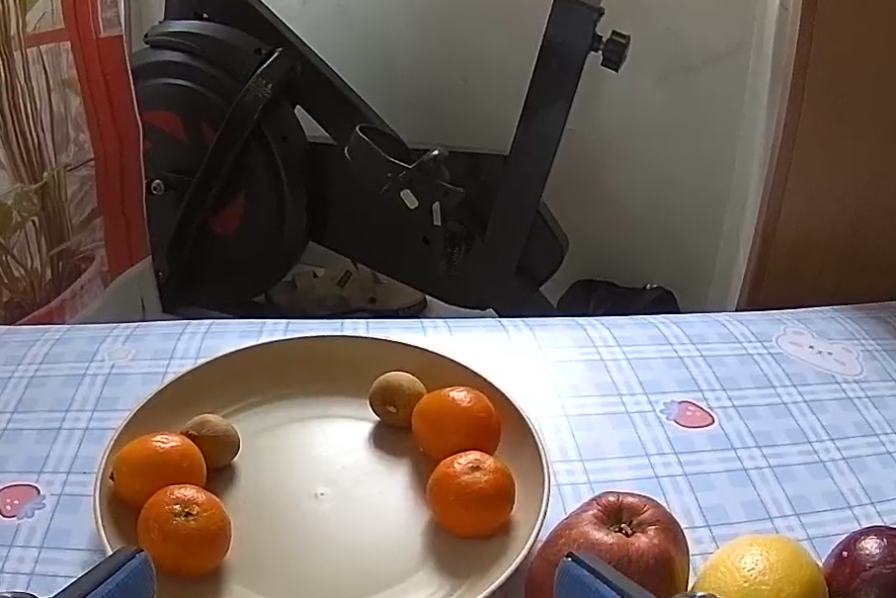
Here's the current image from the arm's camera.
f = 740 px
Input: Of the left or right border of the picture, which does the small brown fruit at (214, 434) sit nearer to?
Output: left
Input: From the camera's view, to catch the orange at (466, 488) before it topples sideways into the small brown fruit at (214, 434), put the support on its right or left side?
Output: left
